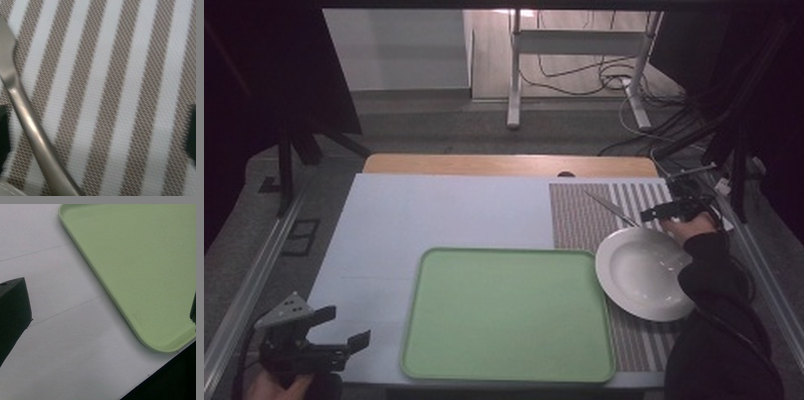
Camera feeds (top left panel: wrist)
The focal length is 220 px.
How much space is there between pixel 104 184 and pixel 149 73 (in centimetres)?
7.3

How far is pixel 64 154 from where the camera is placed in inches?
5.10

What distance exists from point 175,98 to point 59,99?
72 mm

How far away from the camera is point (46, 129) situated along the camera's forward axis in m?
0.133

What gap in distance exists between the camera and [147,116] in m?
0.133

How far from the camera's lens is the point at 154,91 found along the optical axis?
5.39 inches

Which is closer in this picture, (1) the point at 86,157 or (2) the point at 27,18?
(1) the point at 86,157

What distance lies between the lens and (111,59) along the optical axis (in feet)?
0.468

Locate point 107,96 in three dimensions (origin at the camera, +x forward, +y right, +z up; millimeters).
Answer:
(137, 6, 1)

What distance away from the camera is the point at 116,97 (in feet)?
0.447

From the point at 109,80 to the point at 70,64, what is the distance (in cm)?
2.8

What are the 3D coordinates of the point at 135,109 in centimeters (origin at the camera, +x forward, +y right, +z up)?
(13.4, 2.2, -0.7)

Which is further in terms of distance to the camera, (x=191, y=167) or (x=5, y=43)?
(x=5, y=43)

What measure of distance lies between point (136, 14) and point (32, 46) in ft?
0.243

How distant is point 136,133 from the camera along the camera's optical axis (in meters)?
0.131

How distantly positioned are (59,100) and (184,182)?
0.088m

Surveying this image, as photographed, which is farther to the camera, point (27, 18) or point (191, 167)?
point (27, 18)

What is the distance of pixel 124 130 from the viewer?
0.132 metres

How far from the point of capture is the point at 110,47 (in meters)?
0.144

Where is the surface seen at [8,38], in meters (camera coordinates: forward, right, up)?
(0.148, -0.064, 0.043)

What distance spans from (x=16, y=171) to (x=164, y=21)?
0.136 m
